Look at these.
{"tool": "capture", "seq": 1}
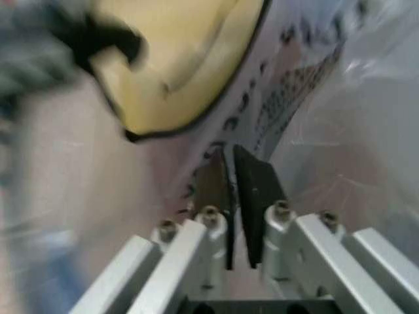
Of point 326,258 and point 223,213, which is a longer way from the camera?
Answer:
point 223,213
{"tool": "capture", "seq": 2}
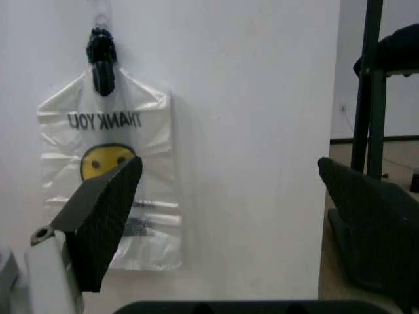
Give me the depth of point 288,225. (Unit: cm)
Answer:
52.9
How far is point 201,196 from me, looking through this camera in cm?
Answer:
51.0
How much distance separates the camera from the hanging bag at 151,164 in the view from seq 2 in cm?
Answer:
47.3
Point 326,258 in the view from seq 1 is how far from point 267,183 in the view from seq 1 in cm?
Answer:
4.0
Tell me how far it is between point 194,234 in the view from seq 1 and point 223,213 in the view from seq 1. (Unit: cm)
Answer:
1.9
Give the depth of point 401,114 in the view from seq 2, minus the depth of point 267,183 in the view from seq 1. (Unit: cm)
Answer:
194.6
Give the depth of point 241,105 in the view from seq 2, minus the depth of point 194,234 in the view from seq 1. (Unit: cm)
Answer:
40.5
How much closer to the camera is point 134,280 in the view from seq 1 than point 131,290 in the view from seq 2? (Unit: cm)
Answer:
48.0
